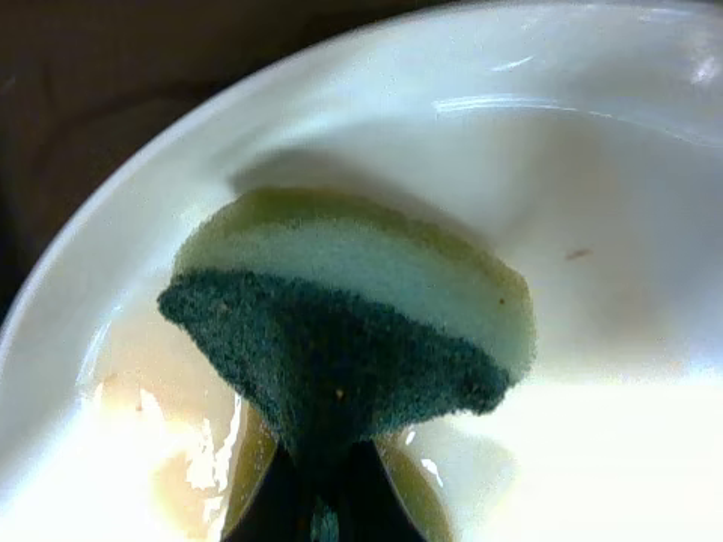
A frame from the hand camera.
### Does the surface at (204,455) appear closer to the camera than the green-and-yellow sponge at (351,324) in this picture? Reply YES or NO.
NO.

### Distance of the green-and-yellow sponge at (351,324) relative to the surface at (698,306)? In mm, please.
67

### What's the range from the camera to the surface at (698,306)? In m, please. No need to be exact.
0.10

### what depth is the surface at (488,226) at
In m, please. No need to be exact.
0.09

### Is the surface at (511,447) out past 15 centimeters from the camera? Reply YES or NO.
NO.

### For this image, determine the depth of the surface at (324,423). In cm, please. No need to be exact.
8

